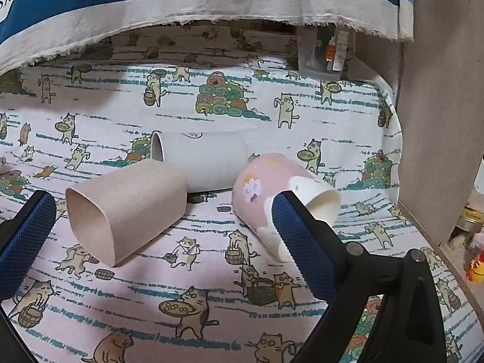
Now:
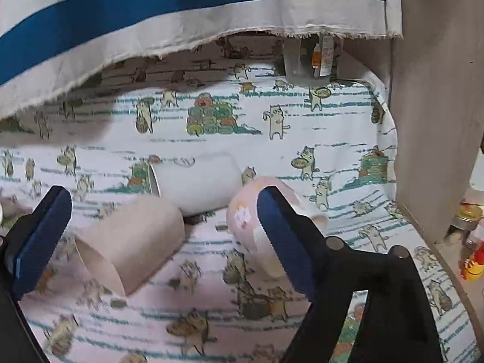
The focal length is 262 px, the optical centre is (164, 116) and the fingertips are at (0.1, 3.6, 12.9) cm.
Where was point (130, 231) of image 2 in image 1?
[129, 193]
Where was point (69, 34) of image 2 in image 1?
out of view
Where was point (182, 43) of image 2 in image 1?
[205, 13]
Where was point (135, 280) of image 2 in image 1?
[126, 250]
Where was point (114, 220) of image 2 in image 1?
[114, 179]
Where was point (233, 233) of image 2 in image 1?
[237, 213]
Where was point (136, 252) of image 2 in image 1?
[133, 217]
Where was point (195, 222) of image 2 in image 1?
[195, 201]
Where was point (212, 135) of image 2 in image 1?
[221, 116]
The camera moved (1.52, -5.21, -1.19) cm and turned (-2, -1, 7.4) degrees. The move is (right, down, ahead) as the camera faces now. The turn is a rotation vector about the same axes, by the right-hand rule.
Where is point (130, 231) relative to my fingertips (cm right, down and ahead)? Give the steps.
In image 1: (129, 193)
Lens distortion: too large to triangulate
Depth by eye ≈ 23.1 cm
Right of the camera ≈ -3.3 cm
Down from the camera ≈ 10.9 cm
From the fingertips = (right, down, depth) - fingertips = (-3.3, 10.9, 23.1) - (0.1, 3.6, 12.9) = (-3.4, 7.3, 10.2) cm
Would the fingertips close on that exact spot? no
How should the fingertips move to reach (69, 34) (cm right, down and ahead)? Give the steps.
In image 1: out of view, so can't triangulate
Depth by eye ≈ 30.6 cm
Right of the camera ≈ -12.1 cm
Down from the camera ≈ -10.4 cm
From the fingertips = (right, down, depth) - fingertips = (-12.1, -10.4, 30.6) - (0.1, 3.6, 12.9) = (-12.2, -14.0, 17.7) cm
Would the fingertips close on that exact spot? no
